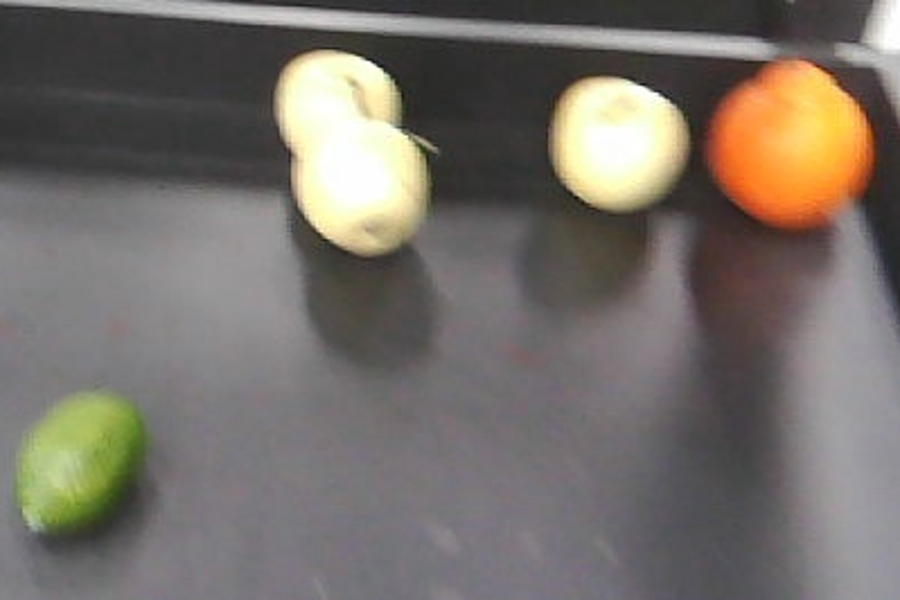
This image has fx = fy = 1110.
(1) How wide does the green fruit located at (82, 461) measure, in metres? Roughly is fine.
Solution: Approximately 0.06 m
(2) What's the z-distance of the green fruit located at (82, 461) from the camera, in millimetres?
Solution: Approximately 549 mm
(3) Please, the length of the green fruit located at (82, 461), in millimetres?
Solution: Approximately 82 mm
